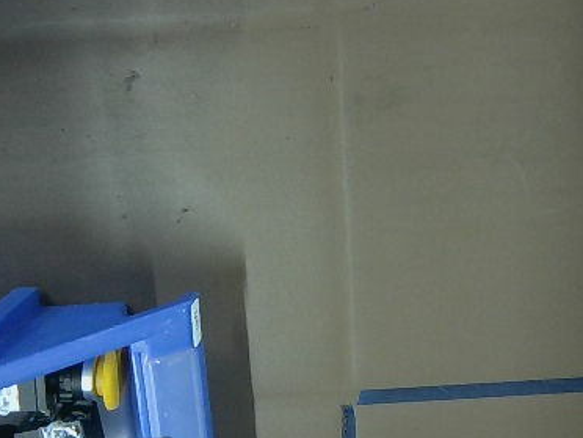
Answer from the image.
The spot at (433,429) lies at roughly 47.5 centimetres from the camera.
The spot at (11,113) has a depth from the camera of 43.6 centimetres.
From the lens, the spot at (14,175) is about 44.5 centimetres away.
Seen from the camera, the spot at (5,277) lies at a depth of 46.0 centimetres.
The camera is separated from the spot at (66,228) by 45.2 centimetres.
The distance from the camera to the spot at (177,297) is 45.9 centimetres.
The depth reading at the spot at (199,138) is 43.6 centimetres.
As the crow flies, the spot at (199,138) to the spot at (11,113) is 11.1 centimetres.
